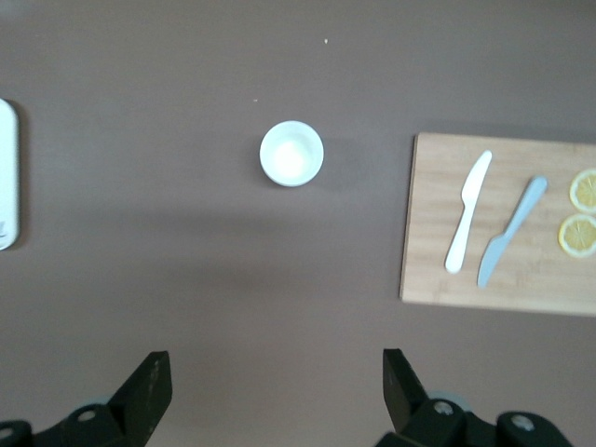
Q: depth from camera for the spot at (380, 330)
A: 53 cm
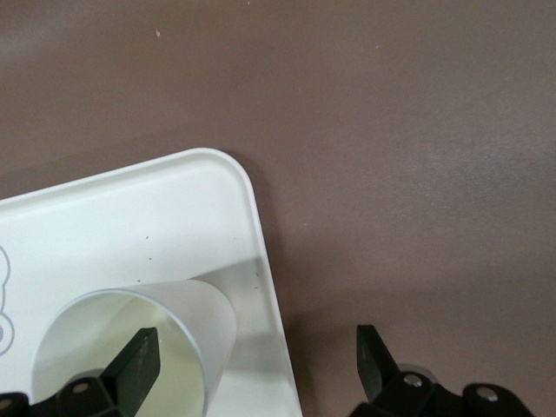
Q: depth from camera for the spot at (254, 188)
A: 22 cm
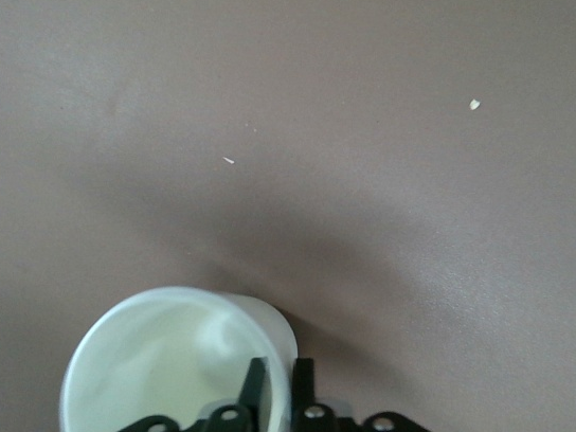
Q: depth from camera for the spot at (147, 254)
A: 22 cm
